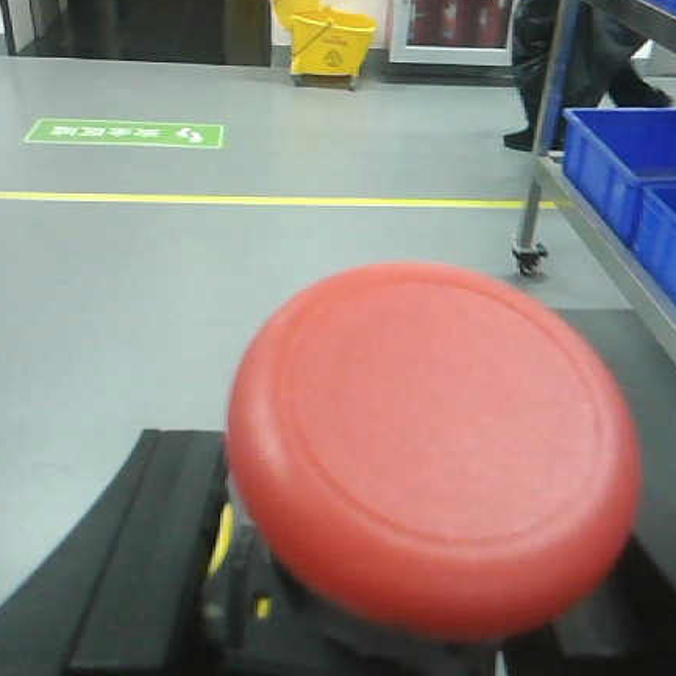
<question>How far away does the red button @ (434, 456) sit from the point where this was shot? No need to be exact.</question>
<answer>0.08 m</answer>
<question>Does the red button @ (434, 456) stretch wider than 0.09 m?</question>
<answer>no</answer>
